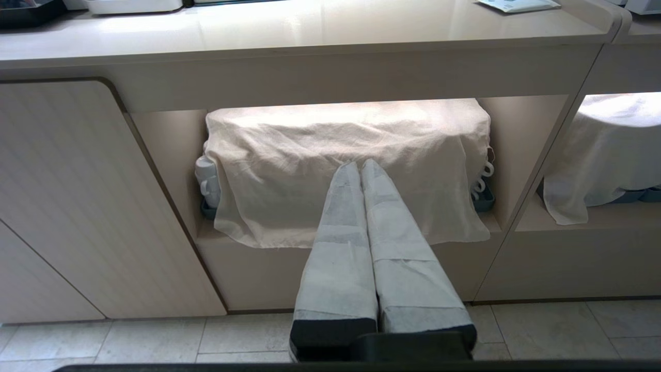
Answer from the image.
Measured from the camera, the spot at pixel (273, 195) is 888 millimeters away.
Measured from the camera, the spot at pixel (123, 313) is 1136 millimeters away.
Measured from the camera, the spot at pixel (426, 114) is 901 millimeters away.
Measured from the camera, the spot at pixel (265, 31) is 600 millimeters away.
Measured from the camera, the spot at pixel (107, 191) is 742 millimeters away.
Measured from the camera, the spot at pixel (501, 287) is 1093 millimeters away.
